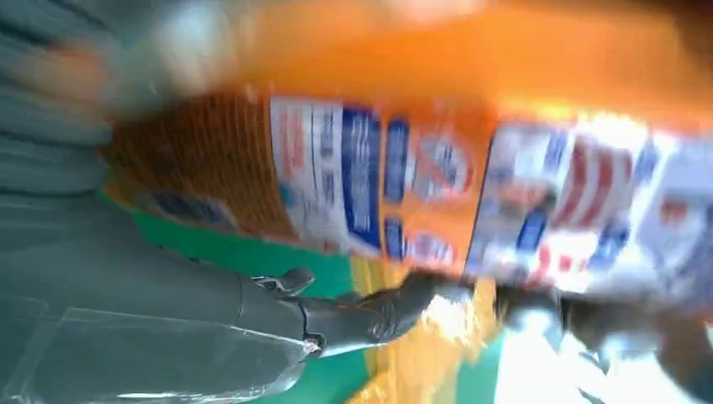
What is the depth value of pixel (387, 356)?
Roughly 0.385 metres.
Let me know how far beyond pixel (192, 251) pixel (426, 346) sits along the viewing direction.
Roughly 0.240 metres.
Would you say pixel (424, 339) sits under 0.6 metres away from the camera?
Yes.
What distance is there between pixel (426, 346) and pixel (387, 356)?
Roughly 0.084 metres.
